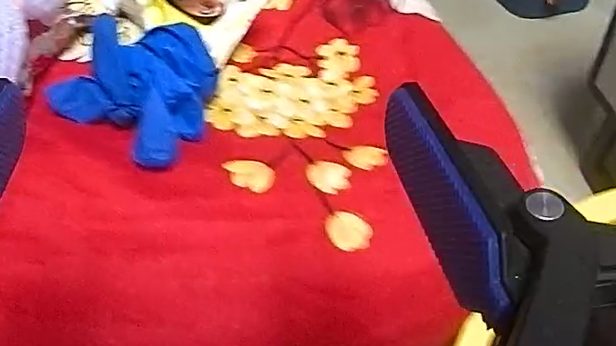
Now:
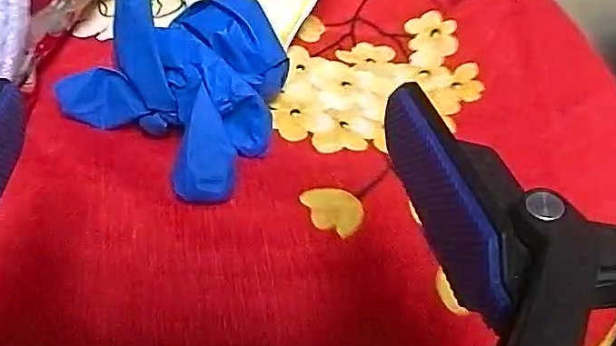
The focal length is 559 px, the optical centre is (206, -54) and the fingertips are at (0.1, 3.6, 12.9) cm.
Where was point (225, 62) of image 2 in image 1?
[171, 69]
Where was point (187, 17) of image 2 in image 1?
[145, 39]
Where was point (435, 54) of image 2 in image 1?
[340, 70]
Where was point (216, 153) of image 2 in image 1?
[163, 131]
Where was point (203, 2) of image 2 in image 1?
[156, 28]
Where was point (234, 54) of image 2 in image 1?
[178, 64]
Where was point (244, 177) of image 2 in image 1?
[185, 153]
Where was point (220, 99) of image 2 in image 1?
[167, 95]
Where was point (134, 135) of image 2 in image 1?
[105, 126]
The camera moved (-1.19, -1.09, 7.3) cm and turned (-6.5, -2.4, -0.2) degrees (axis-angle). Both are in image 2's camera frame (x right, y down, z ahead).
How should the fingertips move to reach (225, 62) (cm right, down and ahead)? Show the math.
In image 1: (171, 69)
Lens distortion: small
Corrected for the turn = (171, 69) rotated by (6.5, 2.4, 0.2) degrees = (195, 4)
Disparity in y = 4 - 62 = -58 px
Pixels from centre = 4 - (-54) = 58 px
Depth = (focal length · move down - pixels from centre · move ahead) / disparity = (559 · (-1.09) - 58 · 7.3) / (-58) = (-609.31 - 423.4) / (-58) = -1032.71 / (-58) = 17.8 cm
Right of the camera = (x - centre x) · depth / focal length = (225 - 206) · 17.8 / 559 = 0.6 cm
Down from the camera = (y - centre y) · depth / focal length = (62 - (-54)) · 17.8 / 559 = 3.7 cm
From the fingertips = (right, down, depth) - fingertips = (0.6, 3.7, 17.8) - (0.1, 3.6, 12.9) = (0.5, 0.1, 4.9) cm
Between the fingers? no
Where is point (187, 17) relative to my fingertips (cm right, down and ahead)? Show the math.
In image 1: (145, 39)
Lens distortion: small
Corrected for the turn = (145, 39) rotated by (6.5, 2.4, 0.2) degrees = (169, -26)
Disparity in y = -26 - 17 = -43 px
Pixels from centre = -26 - (-54) = 28 px
Depth = (focal length · move down - pixels from centre · move ahead) / disparity = (559 · (-1.09) - 28 · 7.3) / (-43) = (-609.31 - 204.4) / (-43) = -813.71 / (-43) = 18.9 cm
Right of the camera = (x - centre x) · depth / focal length = (187 - 206) · 18.9 / 559 = -0.6 cm
Down from the camera = (y - centre y) · depth / focal length = (17 - (-54)) · 18.9 / 559 = 2.4 cm
From the fingertips = (right, down, depth) - fingertips = (-0.6, 2.4, 18.9) - (0.1, 3.6, 12.9) = (-0.7, -1.2, 6.0) cm
Between the fingers? no
